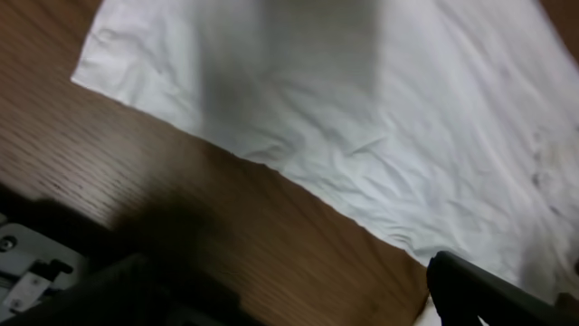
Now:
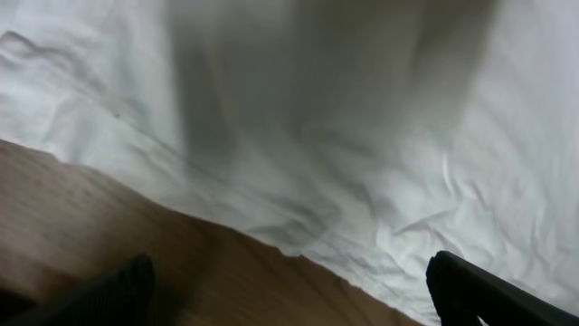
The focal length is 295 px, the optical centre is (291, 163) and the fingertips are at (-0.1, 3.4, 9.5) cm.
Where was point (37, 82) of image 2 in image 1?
[116, 53]
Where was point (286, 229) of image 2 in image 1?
[269, 152]
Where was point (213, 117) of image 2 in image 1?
[214, 73]
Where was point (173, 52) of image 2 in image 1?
[192, 34]
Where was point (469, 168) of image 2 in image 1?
[385, 106]
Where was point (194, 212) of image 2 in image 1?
[206, 137]
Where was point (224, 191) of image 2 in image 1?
[225, 125]
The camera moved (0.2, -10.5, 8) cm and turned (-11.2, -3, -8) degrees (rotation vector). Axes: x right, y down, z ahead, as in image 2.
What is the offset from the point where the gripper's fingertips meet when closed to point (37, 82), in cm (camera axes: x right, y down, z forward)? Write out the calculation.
Same point in image 1: (116, 53)
Lens distortion: small
Without the rotation = (116, 53) rotated by (11.2, 3, 8) degrees = (141, -39)
Shift in y = -39 - 82 = -121 px
Pixels from centre = -39 - 163 = -202 px
Depth = (focal length * move down - pixels from centre * move ahead) / shift = (295 * (-10.5) - (-202) * 8) / (-121) = (-3097.5 - (-1616)) / (-121) = -1481.5 / (-121) = 12.2 cm
Right of the camera: about -10.7 cm
Down from the camera: about -3.4 cm
Offset = (right, down, depth) - fingertips = (-10.7, -3.4, 12.2) - (-0.1, 3.4, 9.5) = (-10.6, -6.8, 2.7) cm
Is that point where the fingertips would close? no
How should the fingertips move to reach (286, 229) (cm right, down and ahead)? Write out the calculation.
Same point in image 1: (269, 152)
Lens distortion: small
Without the rotation = (269, 152) rotated by (11.2, 3, 8) degrees = (290, 91)
Shift in y = 91 - 229 = -138 px
Pixels from centre = 91 - 163 = -72 px
Depth = (focal length * move down - pixels from centre * move ahead) / shift = (295 * (-10.5) - (-72) * 8) / (-138) = (-3097.5 - (-576)) / (-138) = -2521.5 / (-138) = 18.3 cm
Right of the camera = (x - centre x) * depth / focal length = (286 - 291) * 18.3 / 295 = -0.3 cm
Down from the camera = (y - centre y) * depth / focal length = (229 - 163) * 18.3 / 295 = 4.1 cm
Offset = (right, down, depth) - fingertips = (-0.3, 4.1, 18.3) - (-0.1, 3.4, 9.5) = (-0.2, 0.7, 8.8) cm
Is that point where the fingertips would close? no
